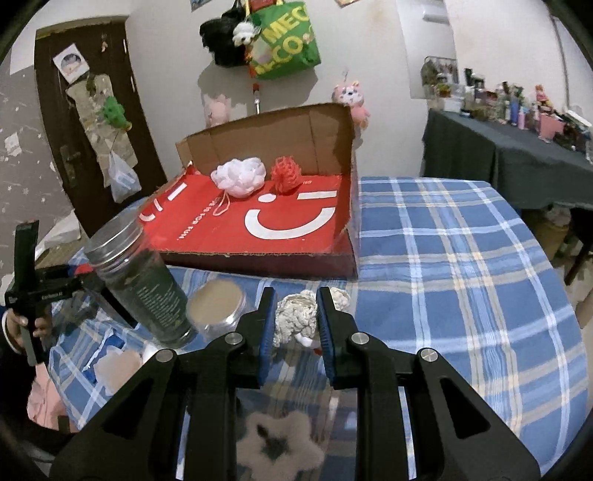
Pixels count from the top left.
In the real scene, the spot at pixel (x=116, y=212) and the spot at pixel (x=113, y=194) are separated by 12.9 cm, point to point.
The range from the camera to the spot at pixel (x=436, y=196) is 30.9 cm.
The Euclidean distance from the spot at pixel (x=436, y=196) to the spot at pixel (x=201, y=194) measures 44.5 cm.
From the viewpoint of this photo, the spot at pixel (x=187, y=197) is 42.8 cm away.
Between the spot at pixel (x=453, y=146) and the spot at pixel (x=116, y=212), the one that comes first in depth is the spot at pixel (x=453, y=146).
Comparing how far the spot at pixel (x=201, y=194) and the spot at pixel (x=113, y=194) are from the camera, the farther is the spot at pixel (x=113, y=194).
